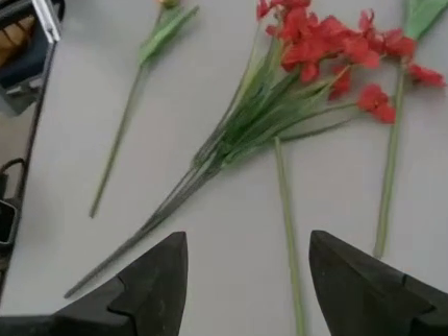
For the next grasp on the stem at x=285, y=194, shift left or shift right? right
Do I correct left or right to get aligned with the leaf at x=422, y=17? right
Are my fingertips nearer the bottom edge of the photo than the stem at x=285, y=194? yes
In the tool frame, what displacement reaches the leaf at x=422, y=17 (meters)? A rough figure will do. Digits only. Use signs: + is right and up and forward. (0.17, 0.09, 0.23)
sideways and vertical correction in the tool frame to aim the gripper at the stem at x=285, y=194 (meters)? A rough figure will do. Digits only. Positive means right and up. (0.04, -0.04)
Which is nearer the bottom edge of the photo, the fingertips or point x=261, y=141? the fingertips
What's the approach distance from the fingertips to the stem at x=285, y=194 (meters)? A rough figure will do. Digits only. 0.15
